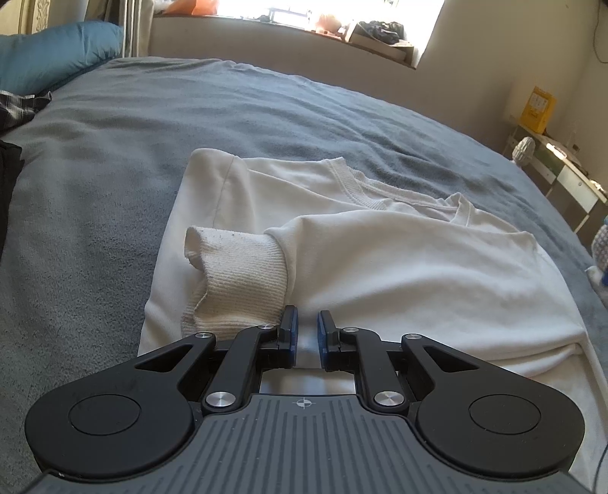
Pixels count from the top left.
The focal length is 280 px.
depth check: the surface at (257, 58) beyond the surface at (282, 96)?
yep
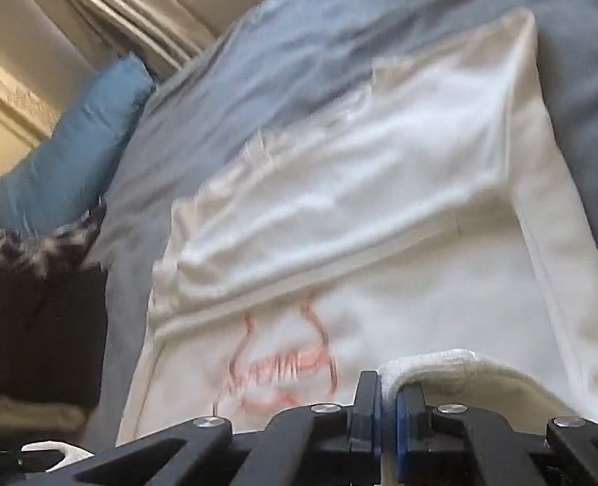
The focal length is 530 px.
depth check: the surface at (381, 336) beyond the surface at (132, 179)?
nope
